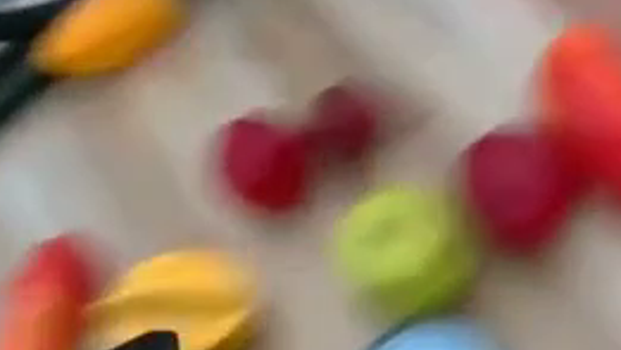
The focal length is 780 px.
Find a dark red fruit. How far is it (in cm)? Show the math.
Position in the image: (519, 182)
Opposite edges: (483, 139), (553, 236)
Apparent size = √((553 − 483)² + (236 − 139)²) = 120 px
True size ≈ 6.4 cm
Depth = focal length × true size / apparent size = 780 × 6.4 / 120 = 41.6 cm
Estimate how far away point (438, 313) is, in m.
0.426
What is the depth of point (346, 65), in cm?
55.4
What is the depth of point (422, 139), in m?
0.501
